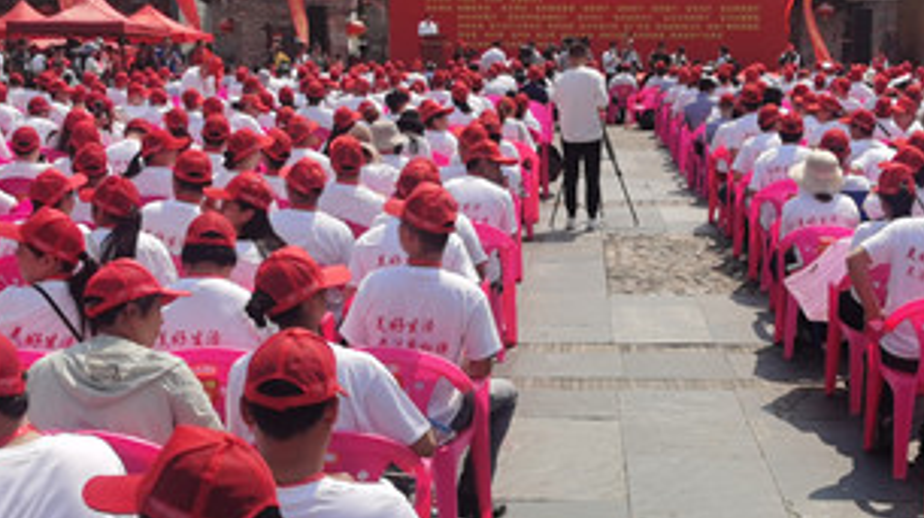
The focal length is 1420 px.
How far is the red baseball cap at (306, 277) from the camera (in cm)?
383.0
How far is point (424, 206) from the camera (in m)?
4.77
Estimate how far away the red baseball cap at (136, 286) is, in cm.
385.4
